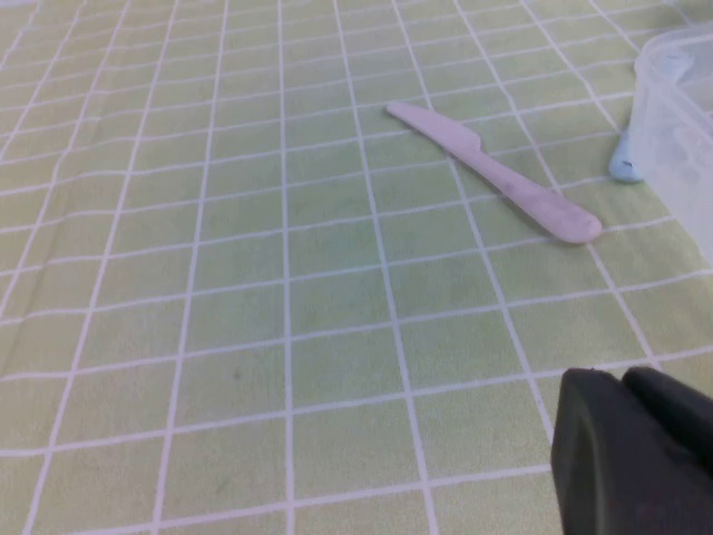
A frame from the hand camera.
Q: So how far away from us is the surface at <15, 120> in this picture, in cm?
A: 52.9 centimeters
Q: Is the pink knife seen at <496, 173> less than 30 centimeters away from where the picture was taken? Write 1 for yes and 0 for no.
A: 0
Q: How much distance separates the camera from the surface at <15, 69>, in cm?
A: 60.5 centimeters
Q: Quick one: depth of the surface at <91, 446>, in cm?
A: 28.9 centimeters
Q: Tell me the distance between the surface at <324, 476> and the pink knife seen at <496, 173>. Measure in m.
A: 0.206 meters
